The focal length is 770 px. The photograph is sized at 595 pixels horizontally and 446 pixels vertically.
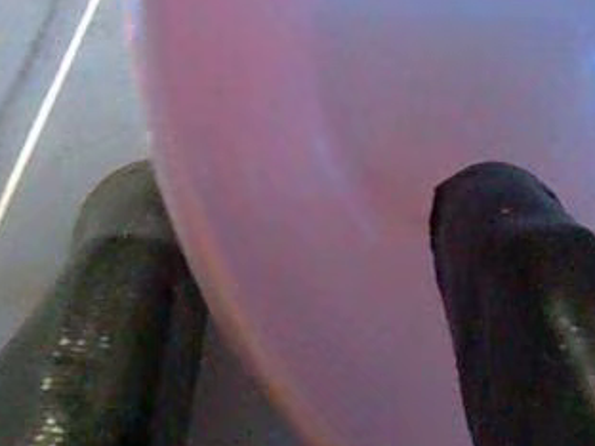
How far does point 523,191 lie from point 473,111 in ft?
0.140

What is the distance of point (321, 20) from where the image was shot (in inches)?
4.28

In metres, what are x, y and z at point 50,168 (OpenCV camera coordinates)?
(-0.032, -0.007, 0.099)

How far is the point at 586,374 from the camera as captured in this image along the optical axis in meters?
0.064

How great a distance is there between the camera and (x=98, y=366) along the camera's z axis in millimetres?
62

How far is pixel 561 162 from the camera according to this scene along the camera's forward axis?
0.133 m

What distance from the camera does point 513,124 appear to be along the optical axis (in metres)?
0.128

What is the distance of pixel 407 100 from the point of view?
0.389 feet

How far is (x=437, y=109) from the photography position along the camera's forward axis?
0.398 feet

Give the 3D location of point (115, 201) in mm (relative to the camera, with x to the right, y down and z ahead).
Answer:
(-19, -2, 80)

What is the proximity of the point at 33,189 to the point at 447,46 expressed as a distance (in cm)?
6.6

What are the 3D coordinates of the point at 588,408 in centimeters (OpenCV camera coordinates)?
(2.3, 1.4, 6.3)

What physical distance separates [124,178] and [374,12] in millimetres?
49

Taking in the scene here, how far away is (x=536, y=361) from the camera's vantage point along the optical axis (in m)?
0.068

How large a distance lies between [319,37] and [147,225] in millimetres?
48

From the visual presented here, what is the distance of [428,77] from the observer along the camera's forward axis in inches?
4.71

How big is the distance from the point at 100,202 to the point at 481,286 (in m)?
0.041
